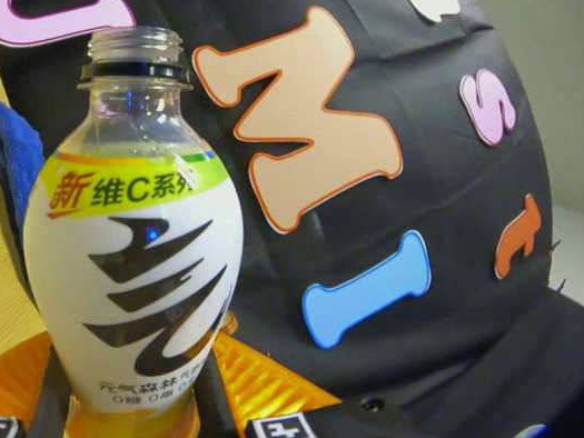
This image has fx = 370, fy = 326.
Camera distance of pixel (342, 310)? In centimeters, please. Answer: 73.2 cm
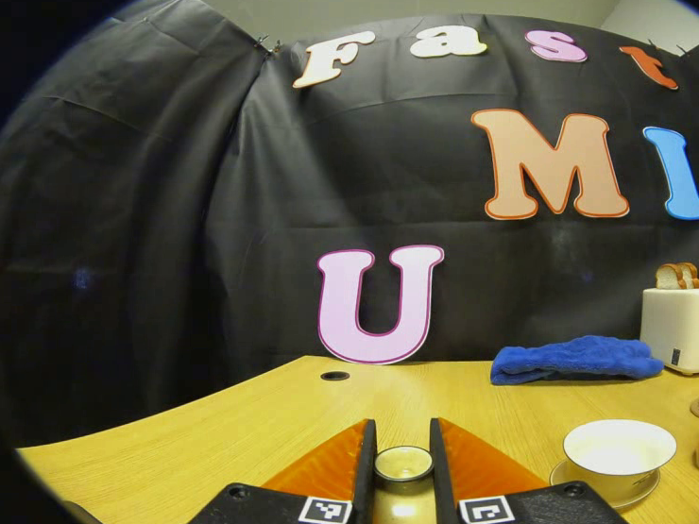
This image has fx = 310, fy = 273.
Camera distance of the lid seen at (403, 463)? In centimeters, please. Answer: 7.3 cm
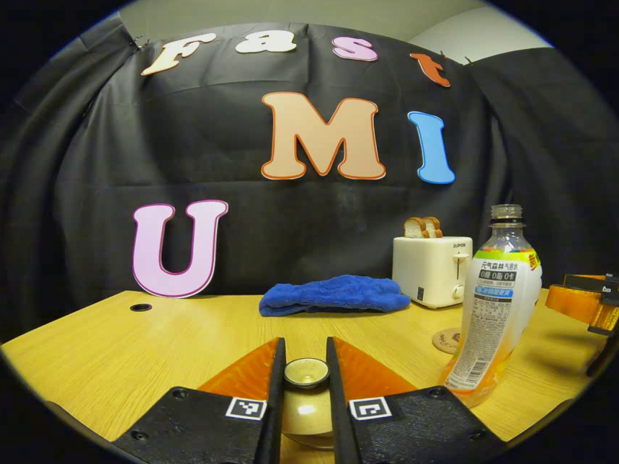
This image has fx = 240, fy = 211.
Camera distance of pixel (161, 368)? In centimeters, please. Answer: 20.3 cm
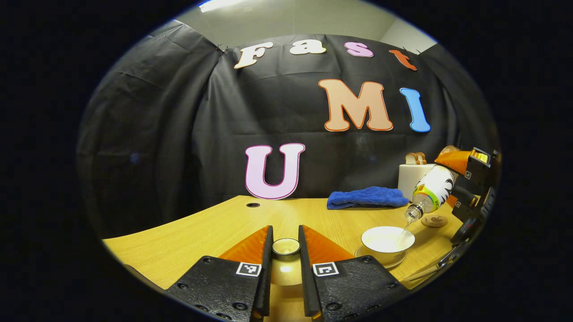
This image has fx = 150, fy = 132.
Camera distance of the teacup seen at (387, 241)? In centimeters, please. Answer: 13.2 cm
